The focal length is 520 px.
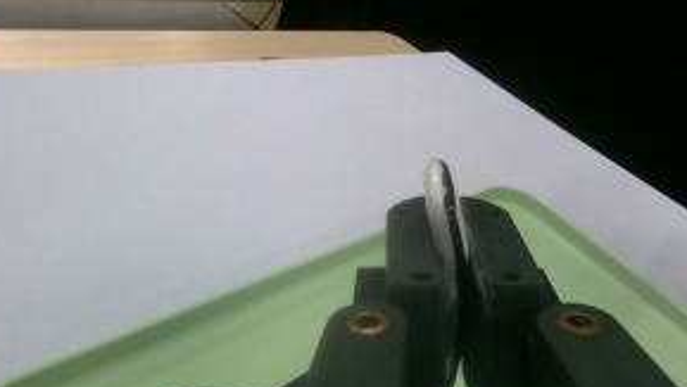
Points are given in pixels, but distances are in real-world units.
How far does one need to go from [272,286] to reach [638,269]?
295mm

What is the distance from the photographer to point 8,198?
0.274 m

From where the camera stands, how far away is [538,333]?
2.68 inches

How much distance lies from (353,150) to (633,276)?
229 mm

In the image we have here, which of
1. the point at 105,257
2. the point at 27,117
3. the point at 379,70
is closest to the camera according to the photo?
the point at 105,257

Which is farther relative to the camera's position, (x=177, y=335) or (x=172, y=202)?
(x=172, y=202)

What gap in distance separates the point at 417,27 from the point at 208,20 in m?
0.753

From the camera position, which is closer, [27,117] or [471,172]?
[27,117]

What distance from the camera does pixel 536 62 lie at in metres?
1.083

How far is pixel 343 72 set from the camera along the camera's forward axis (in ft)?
1.695

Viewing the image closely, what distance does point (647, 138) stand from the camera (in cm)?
92.6

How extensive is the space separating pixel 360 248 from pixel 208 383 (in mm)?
117

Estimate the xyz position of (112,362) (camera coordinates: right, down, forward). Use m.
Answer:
(-0.092, 0.068, 0.214)

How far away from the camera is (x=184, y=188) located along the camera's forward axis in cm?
31.6

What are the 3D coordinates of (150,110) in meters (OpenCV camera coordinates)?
(-0.131, -0.057, 0.371)

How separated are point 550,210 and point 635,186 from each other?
0.183m

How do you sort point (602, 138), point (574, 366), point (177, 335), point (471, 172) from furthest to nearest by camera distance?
1. point (602, 138)
2. point (471, 172)
3. point (177, 335)
4. point (574, 366)

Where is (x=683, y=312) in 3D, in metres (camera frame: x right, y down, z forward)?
(0.235, 0.082, 0.332)

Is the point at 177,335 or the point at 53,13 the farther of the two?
the point at 53,13

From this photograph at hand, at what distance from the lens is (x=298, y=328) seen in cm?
25.3

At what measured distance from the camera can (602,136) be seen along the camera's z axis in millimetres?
997

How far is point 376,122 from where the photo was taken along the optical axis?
1.491 ft

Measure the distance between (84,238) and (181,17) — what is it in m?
1.563
